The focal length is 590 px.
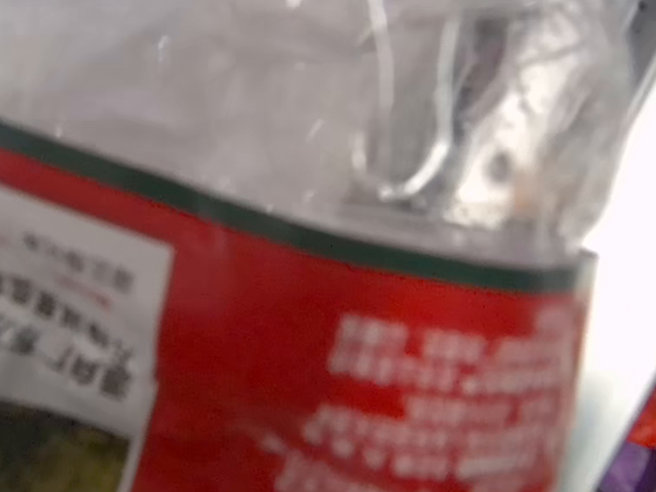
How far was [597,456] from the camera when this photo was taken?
0.101 meters

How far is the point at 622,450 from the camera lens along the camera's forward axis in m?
0.105

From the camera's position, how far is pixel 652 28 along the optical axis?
0.098 metres

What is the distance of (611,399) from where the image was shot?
101 mm

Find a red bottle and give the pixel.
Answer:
[259,362]

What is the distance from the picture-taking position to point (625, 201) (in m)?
0.098
